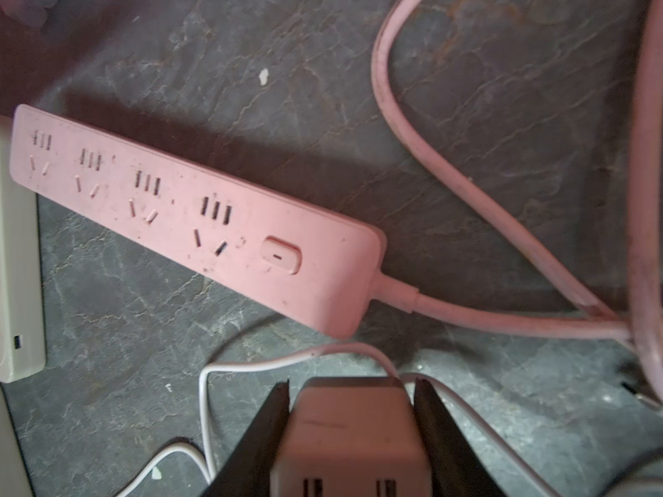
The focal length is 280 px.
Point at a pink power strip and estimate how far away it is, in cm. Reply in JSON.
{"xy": [300, 257], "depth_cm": 11.5}
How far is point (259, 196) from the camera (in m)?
0.119
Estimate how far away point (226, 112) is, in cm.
15.4
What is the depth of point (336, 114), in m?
0.135
